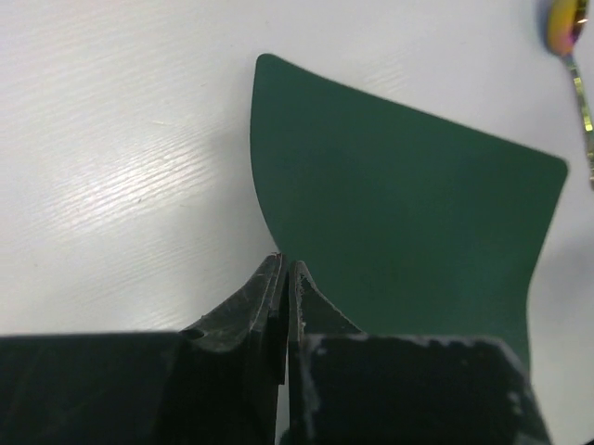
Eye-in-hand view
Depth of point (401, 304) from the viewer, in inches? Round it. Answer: 12
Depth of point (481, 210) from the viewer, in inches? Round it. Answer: 12
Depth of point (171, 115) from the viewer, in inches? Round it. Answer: 10
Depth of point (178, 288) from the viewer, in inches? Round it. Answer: 11
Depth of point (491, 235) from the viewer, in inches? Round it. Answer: 13
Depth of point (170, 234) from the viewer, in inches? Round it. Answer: 11
